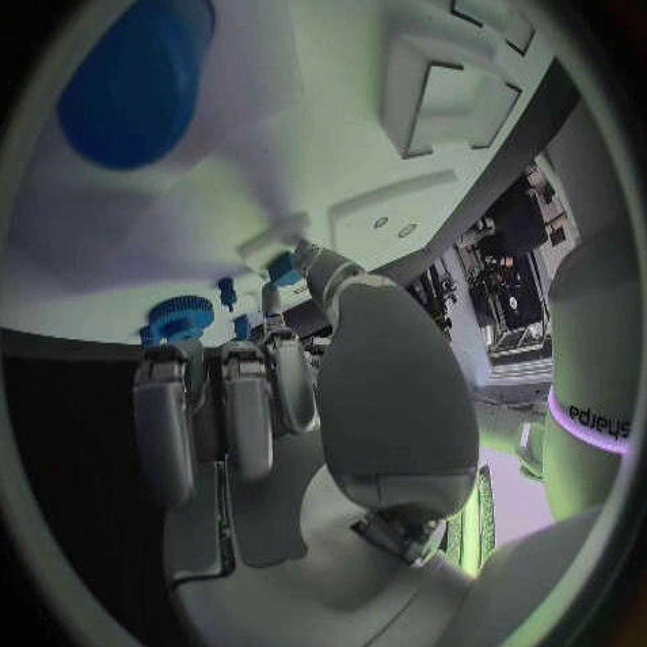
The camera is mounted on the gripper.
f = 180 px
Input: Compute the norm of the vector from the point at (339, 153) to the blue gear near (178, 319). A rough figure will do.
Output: About 15 cm.
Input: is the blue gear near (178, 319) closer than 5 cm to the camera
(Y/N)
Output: N.
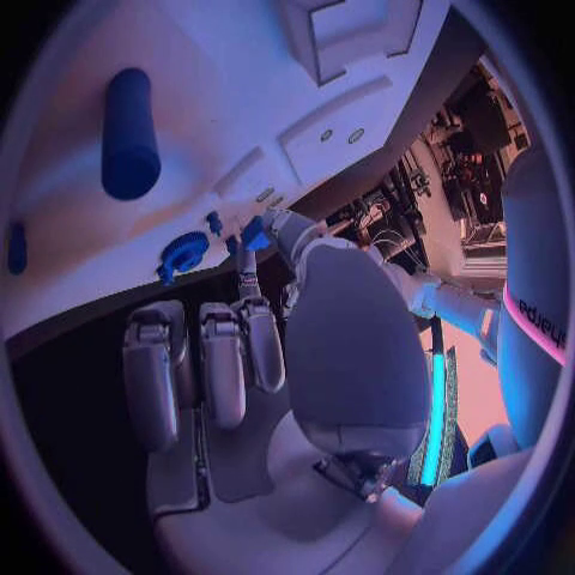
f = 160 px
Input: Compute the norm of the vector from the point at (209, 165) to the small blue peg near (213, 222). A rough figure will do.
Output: About 6 cm.
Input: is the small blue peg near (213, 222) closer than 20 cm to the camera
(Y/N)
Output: Y.
